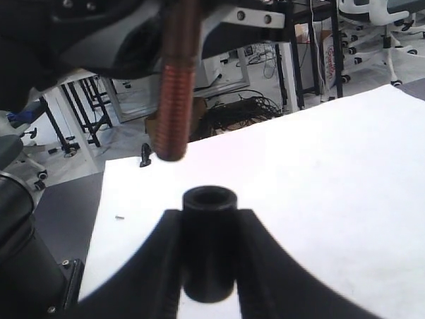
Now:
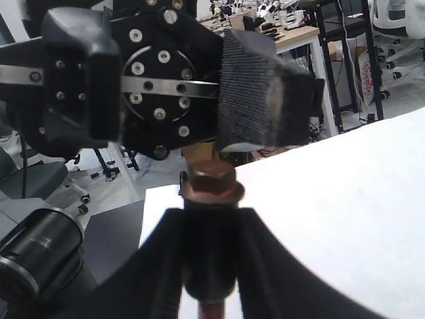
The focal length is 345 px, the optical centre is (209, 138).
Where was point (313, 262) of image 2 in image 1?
[270, 230]
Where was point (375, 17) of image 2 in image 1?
[341, 2]
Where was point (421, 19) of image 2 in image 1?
[383, 6]
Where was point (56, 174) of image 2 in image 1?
[10, 147]
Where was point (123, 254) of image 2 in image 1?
[80, 225]
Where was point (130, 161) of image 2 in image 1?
[91, 137]
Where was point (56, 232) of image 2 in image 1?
[5, 198]
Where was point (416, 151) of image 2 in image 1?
[372, 127]
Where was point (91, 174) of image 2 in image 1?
[49, 150]
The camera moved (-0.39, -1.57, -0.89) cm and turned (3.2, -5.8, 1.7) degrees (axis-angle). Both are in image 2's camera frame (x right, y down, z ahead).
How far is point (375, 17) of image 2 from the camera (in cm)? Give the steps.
In image 1: (341, 2)
Lens distortion: small
Corrected for the turn = (341, 2) rotated by (-3.2, 5.8, -1.7) degrees = (375, 14)
Shift in y = 14 - 17 = -3 px, too small to triangulate
Depth ~ 205.1 cm
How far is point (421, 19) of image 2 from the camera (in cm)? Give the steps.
In image 1: (383, 6)
Lens distortion: small
Corrected for the turn = (383, 6) rotated by (-3.2, 5.8, -1.7) degrees = (421, 15)
Shift in y = 15 - 19 = -4 px, too small to triangulate
Depth ~ 185.6 cm
